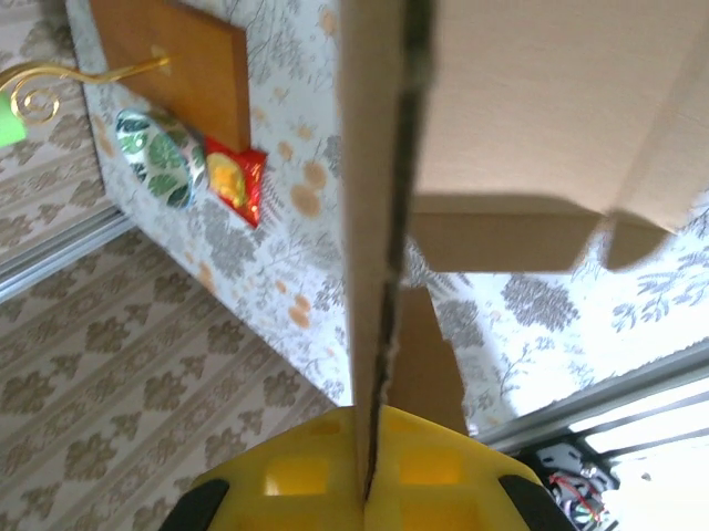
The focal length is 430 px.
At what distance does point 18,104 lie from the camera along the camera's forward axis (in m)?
0.353

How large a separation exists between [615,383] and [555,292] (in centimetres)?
9.9

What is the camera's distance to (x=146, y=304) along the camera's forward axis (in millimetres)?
788

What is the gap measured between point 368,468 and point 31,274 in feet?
2.862

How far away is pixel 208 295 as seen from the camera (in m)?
0.836

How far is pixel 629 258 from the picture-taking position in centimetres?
29.2

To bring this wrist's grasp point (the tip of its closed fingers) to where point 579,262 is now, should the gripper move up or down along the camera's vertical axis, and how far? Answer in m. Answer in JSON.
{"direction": "up", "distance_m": 0.037}

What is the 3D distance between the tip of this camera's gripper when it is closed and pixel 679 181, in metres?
0.250

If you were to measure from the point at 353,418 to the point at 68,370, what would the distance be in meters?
0.783

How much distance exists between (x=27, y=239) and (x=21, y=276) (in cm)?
6.2

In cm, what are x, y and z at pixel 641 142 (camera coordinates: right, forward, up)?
(15.3, 23.1, 6.6)

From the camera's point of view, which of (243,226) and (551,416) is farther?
(243,226)

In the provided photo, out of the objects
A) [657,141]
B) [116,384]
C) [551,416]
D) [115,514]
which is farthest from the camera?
[116,384]

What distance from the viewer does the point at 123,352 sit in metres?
0.732

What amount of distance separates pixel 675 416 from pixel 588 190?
0.219 meters

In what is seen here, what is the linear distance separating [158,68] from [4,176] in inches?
13.88

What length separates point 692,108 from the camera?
0.213 m

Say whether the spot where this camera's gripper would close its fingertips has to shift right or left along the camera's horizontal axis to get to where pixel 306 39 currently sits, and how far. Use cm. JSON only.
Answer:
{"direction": "left", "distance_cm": 4.2}

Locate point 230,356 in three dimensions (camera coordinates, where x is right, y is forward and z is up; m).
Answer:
(-0.231, 0.786, -0.167)

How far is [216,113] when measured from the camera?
432 mm

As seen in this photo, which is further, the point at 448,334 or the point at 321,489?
the point at 448,334

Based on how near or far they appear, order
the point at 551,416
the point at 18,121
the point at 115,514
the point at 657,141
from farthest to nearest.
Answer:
the point at 115,514, the point at 551,416, the point at 18,121, the point at 657,141

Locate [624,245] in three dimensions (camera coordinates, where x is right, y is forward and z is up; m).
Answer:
(0.178, 0.287, 0.013)

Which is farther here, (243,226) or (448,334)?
(243,226)

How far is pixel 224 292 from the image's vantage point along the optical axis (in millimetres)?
723

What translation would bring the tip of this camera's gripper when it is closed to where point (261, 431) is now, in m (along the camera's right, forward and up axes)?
(-0.165, 0.642, -0.250)

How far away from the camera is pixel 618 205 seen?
10.43 inches
